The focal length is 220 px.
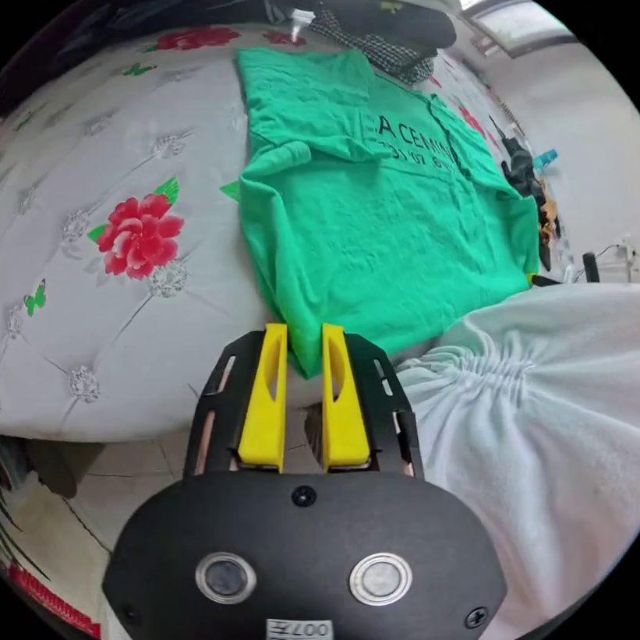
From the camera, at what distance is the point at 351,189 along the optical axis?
0.238 metres

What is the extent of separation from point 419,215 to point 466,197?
16.2cm

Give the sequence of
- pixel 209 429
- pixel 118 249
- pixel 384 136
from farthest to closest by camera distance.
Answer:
1. pixel 384 136
2. pixel 118 249
3. pixel 209 429

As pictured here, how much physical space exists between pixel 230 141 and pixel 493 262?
1.493 ft

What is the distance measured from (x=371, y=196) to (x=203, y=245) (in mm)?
203

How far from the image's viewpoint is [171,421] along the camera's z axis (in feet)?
0.530

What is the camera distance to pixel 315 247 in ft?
0.709

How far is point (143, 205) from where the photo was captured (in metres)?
0.152

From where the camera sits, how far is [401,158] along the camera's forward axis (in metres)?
0.263

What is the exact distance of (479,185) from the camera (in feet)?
1.137

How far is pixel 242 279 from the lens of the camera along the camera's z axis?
188 mm

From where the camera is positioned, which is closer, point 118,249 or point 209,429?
point 209,429

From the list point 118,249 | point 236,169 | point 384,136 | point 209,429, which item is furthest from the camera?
point 384,136

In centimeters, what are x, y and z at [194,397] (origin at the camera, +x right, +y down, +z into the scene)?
(-11.2, 6.9, 16.9)

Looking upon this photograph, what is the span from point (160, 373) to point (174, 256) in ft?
0.343

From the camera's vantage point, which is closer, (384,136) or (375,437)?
(375,437)

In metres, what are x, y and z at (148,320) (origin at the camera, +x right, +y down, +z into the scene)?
(-0.146, -0.001, 0.153)

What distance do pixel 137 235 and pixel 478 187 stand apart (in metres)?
0.576

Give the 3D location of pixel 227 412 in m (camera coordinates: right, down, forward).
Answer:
(-0.033, 0.033, 0.070)

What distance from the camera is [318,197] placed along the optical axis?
220mm

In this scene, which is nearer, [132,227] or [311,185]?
[132,227]

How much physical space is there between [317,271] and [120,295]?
188 mm

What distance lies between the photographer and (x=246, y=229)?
7.20 inches
